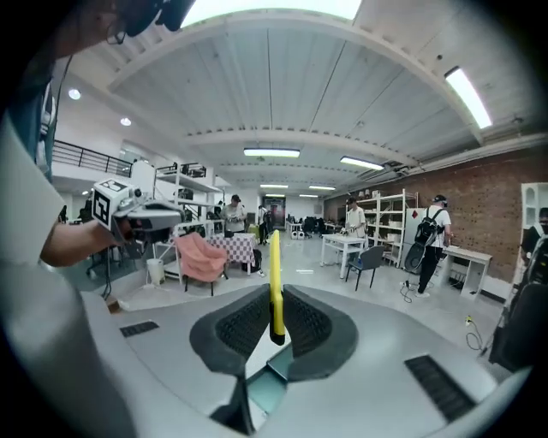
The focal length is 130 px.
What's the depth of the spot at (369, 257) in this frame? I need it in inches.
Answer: 103.6
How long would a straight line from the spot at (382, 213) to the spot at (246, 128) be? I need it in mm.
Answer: 6934
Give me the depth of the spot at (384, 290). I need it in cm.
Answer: 274.5
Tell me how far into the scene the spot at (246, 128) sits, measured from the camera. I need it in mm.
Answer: 3607
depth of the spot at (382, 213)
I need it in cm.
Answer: 531.9
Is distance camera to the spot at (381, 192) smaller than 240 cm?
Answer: No.
